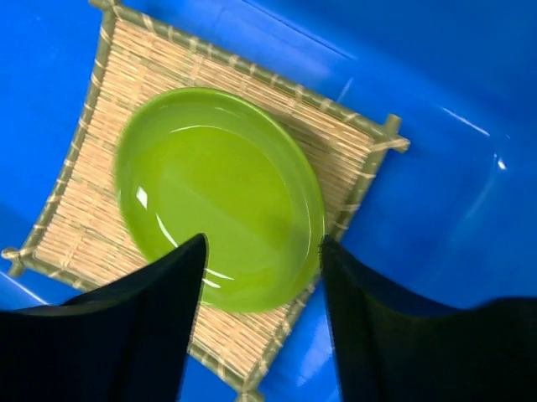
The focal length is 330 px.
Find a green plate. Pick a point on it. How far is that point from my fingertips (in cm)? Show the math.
Where the fingertips would meet: pixel (263, 240), depth ≈ 14.9 cm
Green plate: pixel (207, 165), depth ≈ 22.3 cm
Ahead = object depth - fingertip depth = 22.3 - 14.9 = 7.4 cm
Right of the fingertips ≈ -4.0 cm
Down from the fingertips ≈ -4.2 cm
Straight-line distance = √(ahead² + right² + down²) = √(7.4² + (-4.0)² + (-4.2)²) = 9.4 cm
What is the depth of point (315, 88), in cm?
21.4
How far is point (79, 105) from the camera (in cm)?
25.1
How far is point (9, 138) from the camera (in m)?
0.266
